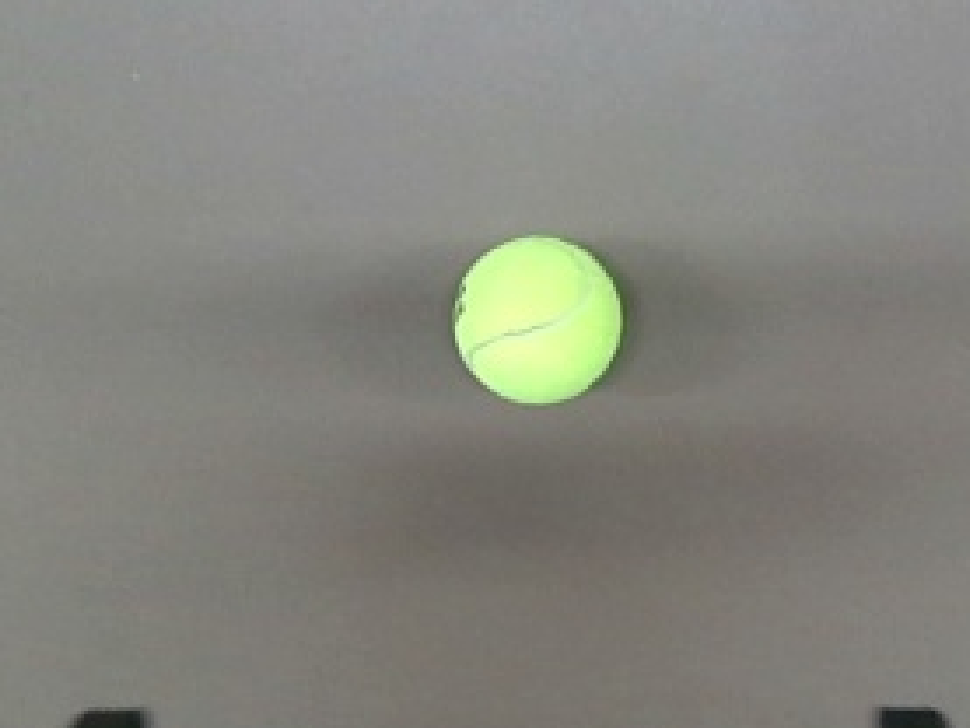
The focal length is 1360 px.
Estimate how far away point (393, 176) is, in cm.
55.1
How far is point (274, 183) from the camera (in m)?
0.552
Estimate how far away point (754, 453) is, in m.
0.567
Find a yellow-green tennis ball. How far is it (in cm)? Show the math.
Location: (537, 299)
Endpoints: (456, 322), (621, 322)
Size in the image = 621 - 456 = 165 px
True size ~ 6.1 cm
Distance from the camera = focal length * true size / size in the image = 1360 * 6.1 / 165 = 50.3 cm
